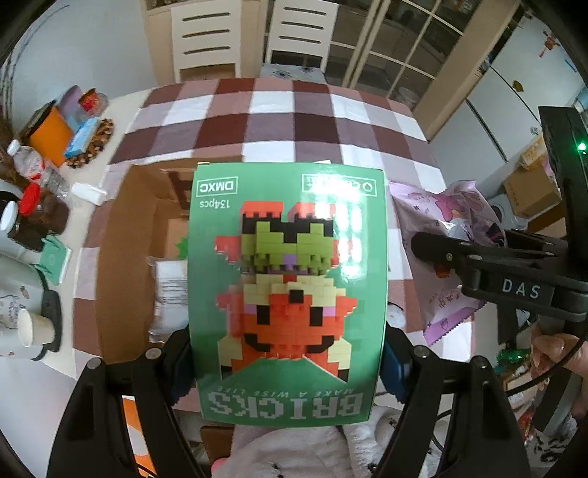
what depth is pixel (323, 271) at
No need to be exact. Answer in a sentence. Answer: Pixel (323, 271) lies at roughly 8 centimetres from the camera.
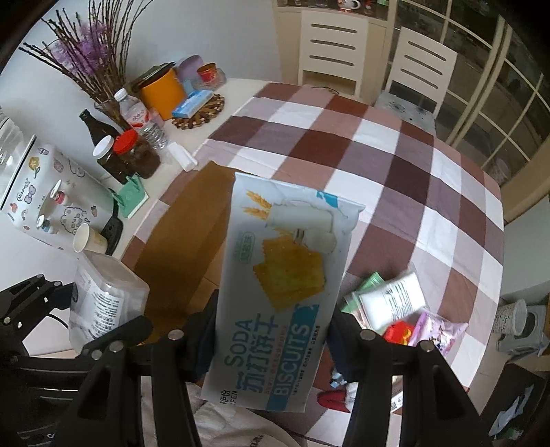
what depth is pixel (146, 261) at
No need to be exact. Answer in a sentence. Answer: Pixel (146, 261) lies at roughly 23 centimetres from the camera.
